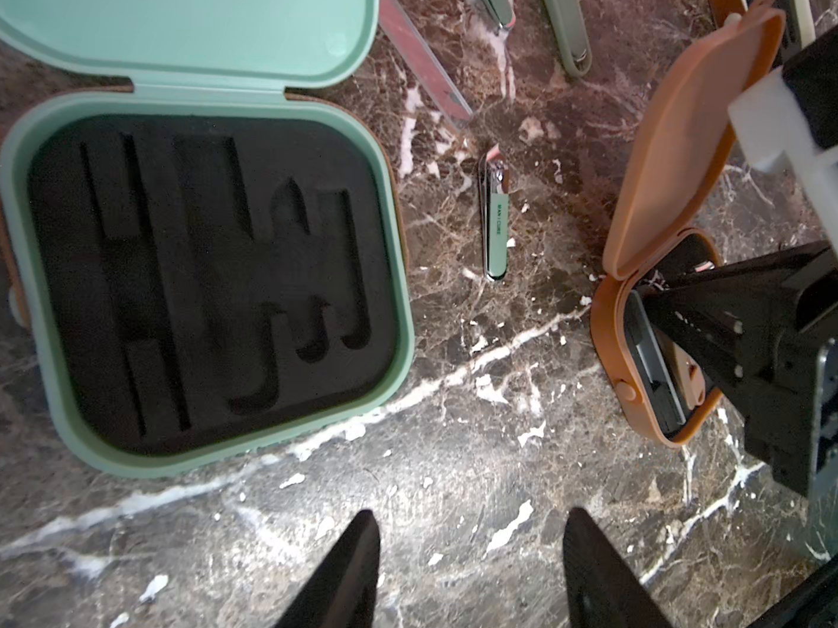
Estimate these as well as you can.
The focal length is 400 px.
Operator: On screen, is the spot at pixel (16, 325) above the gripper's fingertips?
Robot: yes
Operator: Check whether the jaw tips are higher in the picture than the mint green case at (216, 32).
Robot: no
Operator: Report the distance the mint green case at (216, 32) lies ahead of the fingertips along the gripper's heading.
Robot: 3.2 inches
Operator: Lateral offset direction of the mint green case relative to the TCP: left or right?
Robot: left
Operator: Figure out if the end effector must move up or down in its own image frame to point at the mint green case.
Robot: up
